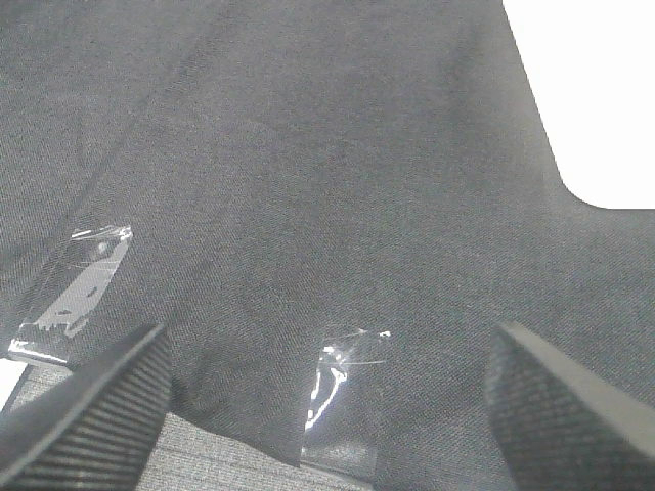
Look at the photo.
camera range to pixel (587, 436) ... 8.1 cm
measured depth of pixel (573, 40) ... 53.6 cm
spatial distance pixel (126, 127) to pixel (587, 436) ... 47.2 cm
lens-to-pixel (90, 88) distance ... 50.5 cm
lens-to-pixel (363, 104) distance ... 49.7 cm
